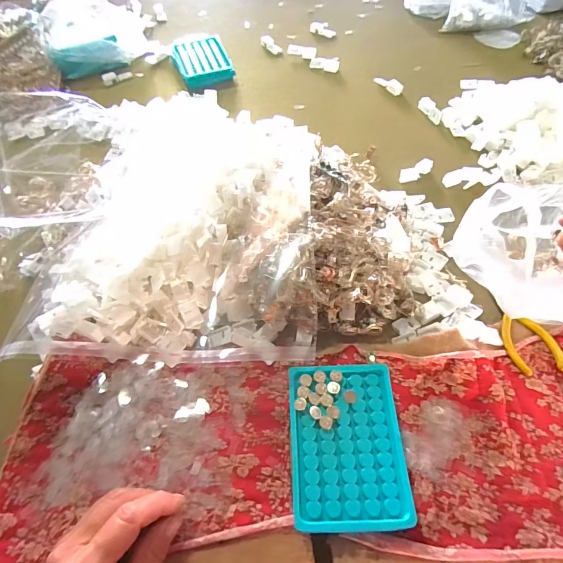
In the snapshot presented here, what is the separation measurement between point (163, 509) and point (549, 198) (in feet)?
1.567

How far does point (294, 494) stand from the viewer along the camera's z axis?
12.41 inches

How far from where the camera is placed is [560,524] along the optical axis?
1.047 feet

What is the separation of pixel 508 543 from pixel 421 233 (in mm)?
331

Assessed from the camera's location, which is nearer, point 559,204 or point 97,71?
point 559,204

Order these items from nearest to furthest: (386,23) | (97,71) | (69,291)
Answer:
1. (69,291)
2. (97,71)
3. (386,23)

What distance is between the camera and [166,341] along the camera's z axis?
0.404m

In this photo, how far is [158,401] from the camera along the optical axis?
1.256ft

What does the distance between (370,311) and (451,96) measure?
1.517 feet

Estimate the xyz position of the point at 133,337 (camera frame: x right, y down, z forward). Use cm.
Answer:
(-15.6, 6.0, 40.6)

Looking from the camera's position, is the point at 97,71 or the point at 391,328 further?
the point at 97,71

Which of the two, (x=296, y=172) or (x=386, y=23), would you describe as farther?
(x=386, y=23)

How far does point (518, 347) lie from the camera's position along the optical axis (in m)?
0.405

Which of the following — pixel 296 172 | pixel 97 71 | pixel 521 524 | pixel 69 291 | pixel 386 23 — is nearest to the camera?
pixel 521 524

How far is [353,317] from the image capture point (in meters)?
0.432

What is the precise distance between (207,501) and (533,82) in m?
0.727

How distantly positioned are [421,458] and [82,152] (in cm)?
52.3

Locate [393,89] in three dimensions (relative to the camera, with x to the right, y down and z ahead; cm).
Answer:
(19.9, -34.0, 68.0)

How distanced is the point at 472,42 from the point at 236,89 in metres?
0.497

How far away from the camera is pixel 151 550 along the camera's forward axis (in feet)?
0.958

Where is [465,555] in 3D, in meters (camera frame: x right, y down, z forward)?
(0.148, 0.220, 0.308)

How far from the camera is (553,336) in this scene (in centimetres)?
40.7

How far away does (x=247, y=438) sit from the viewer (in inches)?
14.33
